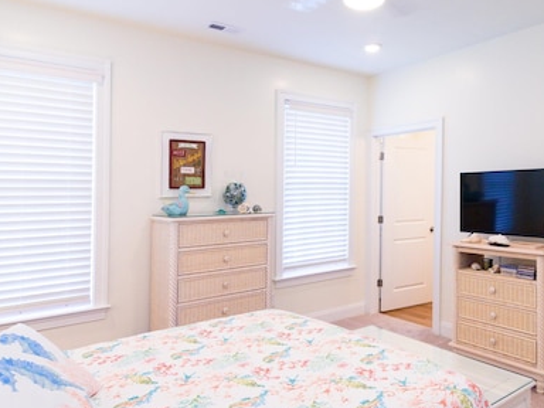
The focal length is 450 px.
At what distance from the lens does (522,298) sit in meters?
2.98

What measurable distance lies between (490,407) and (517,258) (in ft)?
6.34

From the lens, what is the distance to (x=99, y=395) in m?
1.66

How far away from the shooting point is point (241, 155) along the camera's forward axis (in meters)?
4.21

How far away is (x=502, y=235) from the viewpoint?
3271 mm

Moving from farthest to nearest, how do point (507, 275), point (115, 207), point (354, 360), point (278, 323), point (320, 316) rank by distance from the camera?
point (320, 316), point (115, 207), point (507, 275), point (278, 323), point (354, 360)

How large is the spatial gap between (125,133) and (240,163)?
100 cm

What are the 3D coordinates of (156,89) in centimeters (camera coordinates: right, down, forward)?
(-91, -92, 381)

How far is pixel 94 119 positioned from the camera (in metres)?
3.58

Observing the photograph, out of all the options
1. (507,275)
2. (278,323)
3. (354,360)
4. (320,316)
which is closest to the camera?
(354,360)

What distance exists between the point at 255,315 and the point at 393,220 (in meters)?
2.89

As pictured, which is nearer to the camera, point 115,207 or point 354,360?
point 354,360

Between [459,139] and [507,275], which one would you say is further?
[459,139]

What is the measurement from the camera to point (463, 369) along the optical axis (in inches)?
88.3

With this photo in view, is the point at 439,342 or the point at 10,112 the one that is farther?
the point at 439,342

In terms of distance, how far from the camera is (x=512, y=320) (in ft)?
10.00

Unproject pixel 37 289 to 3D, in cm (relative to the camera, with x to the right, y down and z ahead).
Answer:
(-162, 60, 345)

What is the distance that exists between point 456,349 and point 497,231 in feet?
3.29

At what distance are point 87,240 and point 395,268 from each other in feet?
10.5

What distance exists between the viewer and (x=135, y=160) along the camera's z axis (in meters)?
3.74

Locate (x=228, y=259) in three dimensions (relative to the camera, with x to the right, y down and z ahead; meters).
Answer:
(-0.33, 0.45, 3.72)

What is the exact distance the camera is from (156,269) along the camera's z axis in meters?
3.73

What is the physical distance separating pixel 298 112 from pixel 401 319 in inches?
96.4
